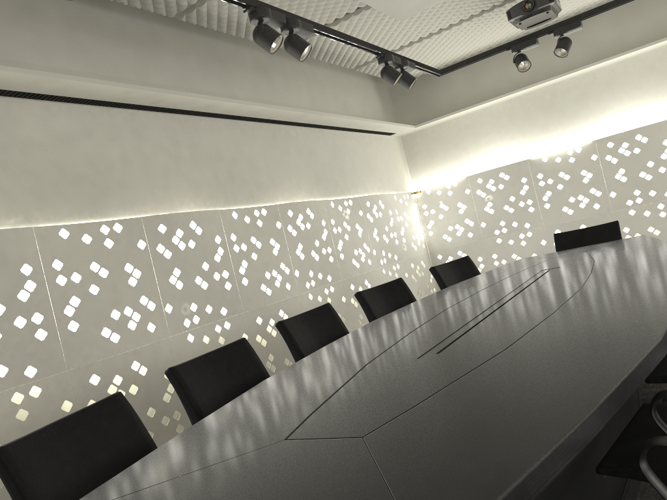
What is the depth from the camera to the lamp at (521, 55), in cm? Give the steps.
Edges: (525, 41), (525, 72)
Real size across the line of sight ≈ 20.9 cm
Size in the image = 72 - 41 = 31 px
Focal length ≈ 580 px
Depth = focal length · real size / size in the image = 580 · 20.9 / 31 = 391.0 cm
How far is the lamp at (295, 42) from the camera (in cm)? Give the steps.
Edges: (298, 19), (298, 60)
Real size across the line of sight ≈ 19.1 cm
Size in the image = 60 - 19 = 41 px
Depth = focal length · real size / size in the image = 580 · 19.1 / 41 = 270.2 cm
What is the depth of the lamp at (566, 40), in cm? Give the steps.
Edges: (579, 19), (559, 57)
Real size across the line of sight ≈ 28.0 cm
Size in the image = √((579 - 559)² + (57 - 19)²) = 43 px
Depth = focal length · real size / size in the image = 580 · 28.0 / 43 = 377.7 cm
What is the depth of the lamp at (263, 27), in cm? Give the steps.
Edges: (269, 7), (269, 52)
Real size across the line of sight ≈ 19.4 cm
Size in the image = 52 - 7 = 45 px
Depth = focal length · real size / size in the image = 580 · 19.4 / 45 = 250.0 cm
